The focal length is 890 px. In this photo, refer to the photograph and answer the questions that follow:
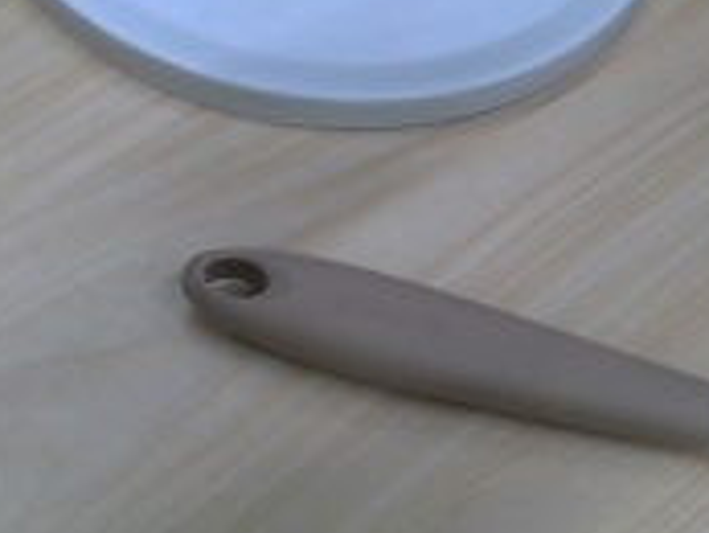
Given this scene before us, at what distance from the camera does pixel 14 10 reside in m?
0.232

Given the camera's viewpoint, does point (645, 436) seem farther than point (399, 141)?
No

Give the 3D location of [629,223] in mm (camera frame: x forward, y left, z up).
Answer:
(227, -69, 11)

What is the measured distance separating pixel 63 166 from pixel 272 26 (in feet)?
0.209

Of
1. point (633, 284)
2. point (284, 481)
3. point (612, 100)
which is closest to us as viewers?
point (284, 481)

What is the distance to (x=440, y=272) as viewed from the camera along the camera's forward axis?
8.42 inches

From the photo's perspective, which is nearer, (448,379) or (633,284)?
(448,379)

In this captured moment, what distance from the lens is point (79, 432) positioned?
18.6cm

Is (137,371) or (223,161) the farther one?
(223,161)

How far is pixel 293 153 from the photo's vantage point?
22.3cm

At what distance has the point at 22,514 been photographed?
177 millimetres

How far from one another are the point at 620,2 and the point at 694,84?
0.031m

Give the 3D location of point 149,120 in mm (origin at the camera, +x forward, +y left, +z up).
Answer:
(222, 52, 37)

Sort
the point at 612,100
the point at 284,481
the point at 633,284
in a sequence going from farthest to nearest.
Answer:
1. the point at 612,100
2. the point at 633,284
3. the point at 284,481

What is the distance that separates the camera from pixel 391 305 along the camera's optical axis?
0.624ft

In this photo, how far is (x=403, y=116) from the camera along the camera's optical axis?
8.95 inches

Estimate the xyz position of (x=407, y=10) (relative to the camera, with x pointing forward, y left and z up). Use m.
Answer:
(0.236, -0.014, 0.068)

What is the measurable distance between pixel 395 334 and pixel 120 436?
6.2 centimetres

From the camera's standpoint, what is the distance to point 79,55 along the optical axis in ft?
0.749

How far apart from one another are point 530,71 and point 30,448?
0.497 ft

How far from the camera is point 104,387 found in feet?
0.626

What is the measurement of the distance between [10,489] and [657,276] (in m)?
0.156
